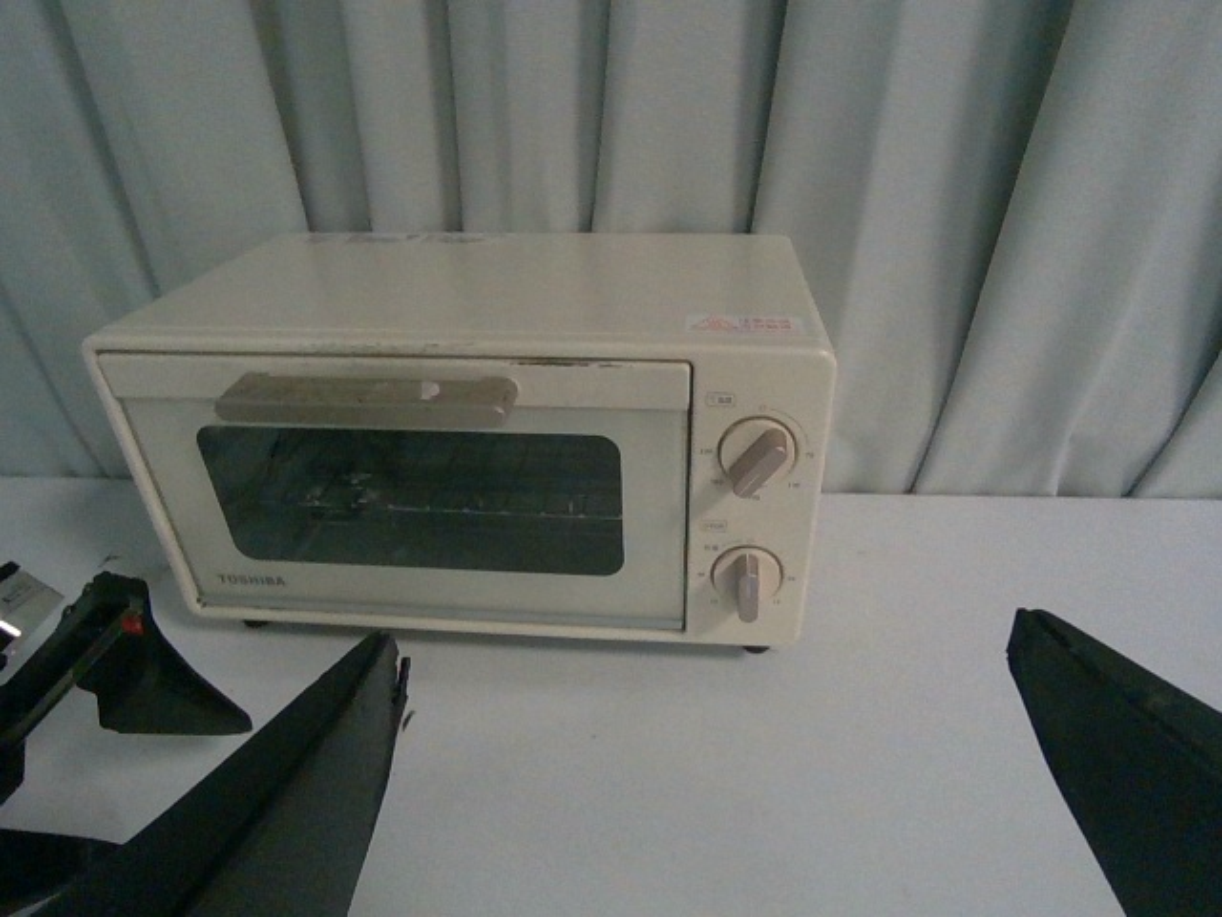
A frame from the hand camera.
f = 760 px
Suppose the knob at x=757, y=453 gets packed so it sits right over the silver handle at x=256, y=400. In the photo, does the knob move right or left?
left
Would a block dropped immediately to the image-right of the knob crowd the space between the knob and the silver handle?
no
